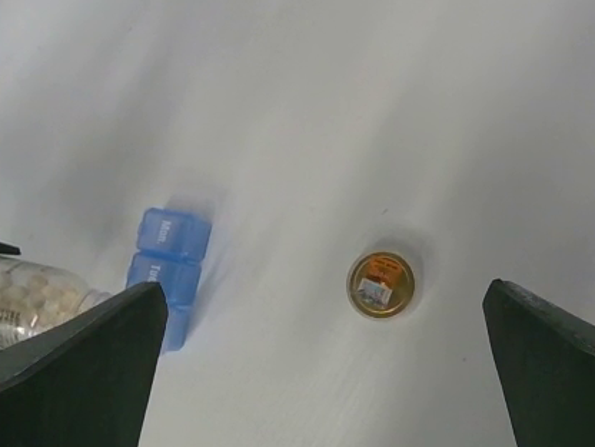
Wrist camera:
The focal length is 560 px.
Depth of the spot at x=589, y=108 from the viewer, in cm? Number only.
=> 28.1
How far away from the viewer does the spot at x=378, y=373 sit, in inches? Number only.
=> 11.8
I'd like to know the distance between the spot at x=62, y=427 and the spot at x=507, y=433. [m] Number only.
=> 0.232
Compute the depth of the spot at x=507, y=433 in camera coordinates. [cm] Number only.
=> 26.6
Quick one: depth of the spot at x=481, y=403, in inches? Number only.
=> 10.8
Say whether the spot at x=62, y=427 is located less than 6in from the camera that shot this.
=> Yes
